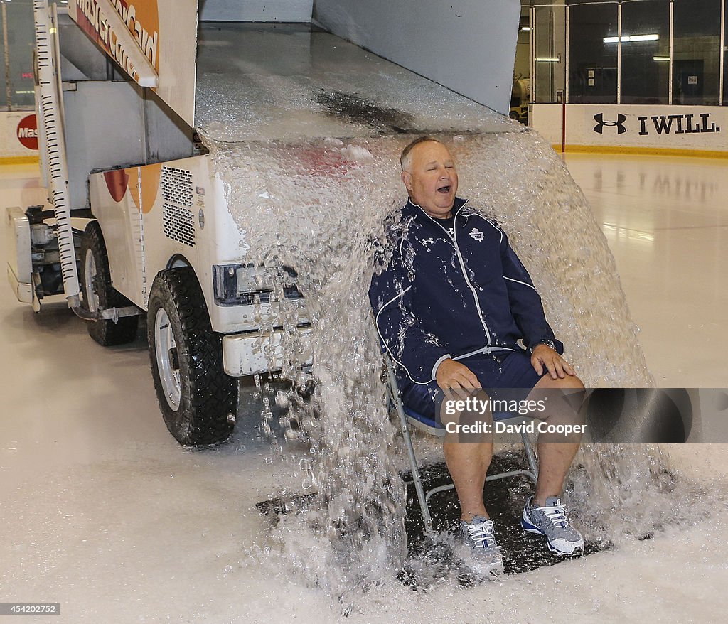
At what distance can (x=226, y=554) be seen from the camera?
2697 millimetres

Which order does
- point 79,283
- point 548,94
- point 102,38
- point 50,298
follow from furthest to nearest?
point 548,94, point 50,298, point 79,283, point 102,38

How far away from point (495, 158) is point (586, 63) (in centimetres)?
1673

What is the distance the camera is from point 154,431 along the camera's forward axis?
3.76m

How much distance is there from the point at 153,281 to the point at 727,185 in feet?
33.0

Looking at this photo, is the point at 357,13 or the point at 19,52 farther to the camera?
the point at 19,52

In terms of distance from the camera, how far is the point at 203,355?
3307 millimetres

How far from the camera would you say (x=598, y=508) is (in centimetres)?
286

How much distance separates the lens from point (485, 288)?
9.19 ft

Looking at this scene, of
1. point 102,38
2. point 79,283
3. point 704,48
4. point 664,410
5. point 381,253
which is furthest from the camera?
point 704,48

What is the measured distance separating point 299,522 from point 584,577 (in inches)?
34.9

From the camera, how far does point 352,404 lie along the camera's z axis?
9.84 ft

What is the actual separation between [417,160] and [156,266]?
141cm

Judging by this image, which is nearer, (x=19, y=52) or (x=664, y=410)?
(x=664, y=410)

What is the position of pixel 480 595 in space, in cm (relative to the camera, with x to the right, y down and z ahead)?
(31, 75, 239)

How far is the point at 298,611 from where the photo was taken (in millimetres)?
2359

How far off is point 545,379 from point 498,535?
19.6 inches

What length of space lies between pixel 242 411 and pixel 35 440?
34.1 inches

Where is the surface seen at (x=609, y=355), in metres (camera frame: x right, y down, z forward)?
(0.91, 0.16, 3.34)

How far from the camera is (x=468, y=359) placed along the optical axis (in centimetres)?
273

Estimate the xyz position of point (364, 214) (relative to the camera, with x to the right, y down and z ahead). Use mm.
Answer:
(1, -336, 3141)

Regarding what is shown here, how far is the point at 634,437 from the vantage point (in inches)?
123

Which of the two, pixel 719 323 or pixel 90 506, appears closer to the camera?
pixel 90 506
